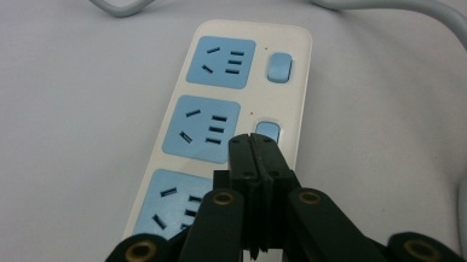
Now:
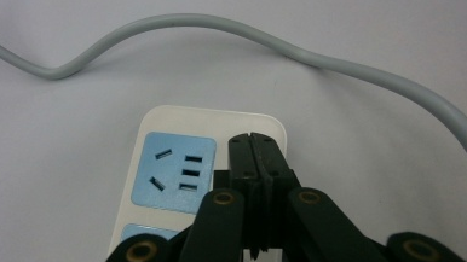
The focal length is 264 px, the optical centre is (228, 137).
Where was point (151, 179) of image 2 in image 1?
[203, 66]
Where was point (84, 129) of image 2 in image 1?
[142, 52]
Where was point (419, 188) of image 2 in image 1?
[423, 101]
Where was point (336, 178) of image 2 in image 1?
[352, 91]
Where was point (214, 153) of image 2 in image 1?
[254, 50]
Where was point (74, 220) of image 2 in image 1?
[130, 115]
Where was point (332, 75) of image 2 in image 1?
[351, 17]
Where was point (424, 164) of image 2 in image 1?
[428, 83]
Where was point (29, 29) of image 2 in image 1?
out of view
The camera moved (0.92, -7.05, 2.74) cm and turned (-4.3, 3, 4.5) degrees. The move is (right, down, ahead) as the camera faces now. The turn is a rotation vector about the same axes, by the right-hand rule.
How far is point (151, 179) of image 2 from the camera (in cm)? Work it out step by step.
Same point in image 1: (203, 66)
Lens distortion: small
Without the rotation = (203, 66) rotated by (4.3, -3, -4.5) degrees = (182, 47)
Parallax in y = 47 - 179 = -132 px
Pixels from centre = 47 - 137 = -90 px
Depth = (focal length × move down - pixels from centre × move ahead) / parallax = (264 × (-7.05) - (-90) × 2.74) / (-132) = (-1861.2 - (-246.6)) / (-132) = -1614.6 / (-132) = 12.2 cm
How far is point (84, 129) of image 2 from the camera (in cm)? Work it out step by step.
Same point in image 1: (142, 52)
Lens distortion: small
Without the rotation = (142, 52) rotated by (4.3, -3, -4.5) degrees = (116, 36)
Parallax in y = 36 - 129 = -93 px
Pixels from centre = 36 - 137 = -101 px
Depth = (focal length × move down - pixels from centre × move ahead) / parallax = (264 × (-7.05) - (-101) × 2.74) / (-93) = (-1861.2 - (-276.74)) / (-93) = -1584.46 / (-93) = 17.0 cm
